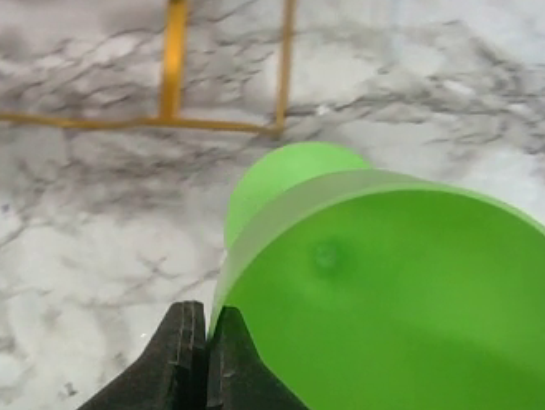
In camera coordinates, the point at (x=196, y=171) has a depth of 424 mm.
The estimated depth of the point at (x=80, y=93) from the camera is 441 mm.
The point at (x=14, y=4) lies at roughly 451 mm from the camera.
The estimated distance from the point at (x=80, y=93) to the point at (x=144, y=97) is 48 mm.
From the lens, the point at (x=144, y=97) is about 430 mm away.
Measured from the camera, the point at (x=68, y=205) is 445 mm away.
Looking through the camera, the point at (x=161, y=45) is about 427 mm away.
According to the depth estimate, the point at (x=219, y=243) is 421 mm from the camera.
